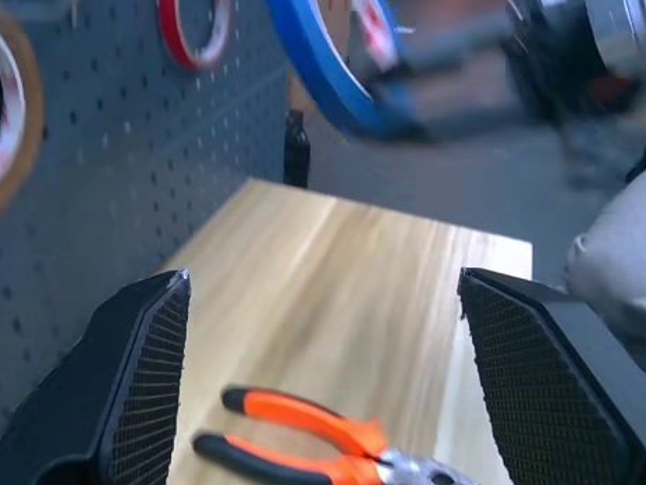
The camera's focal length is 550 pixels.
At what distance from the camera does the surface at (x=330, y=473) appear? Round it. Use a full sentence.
Measured from the camera, the surface at (x=330, y=473) is 0.29 meters away.
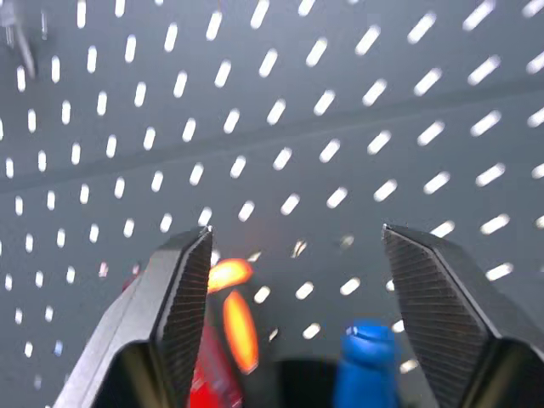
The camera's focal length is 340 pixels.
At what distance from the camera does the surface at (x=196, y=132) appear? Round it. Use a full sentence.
Measured from the camera, the surface at (x=196, y=132) is 0.18 meters away.
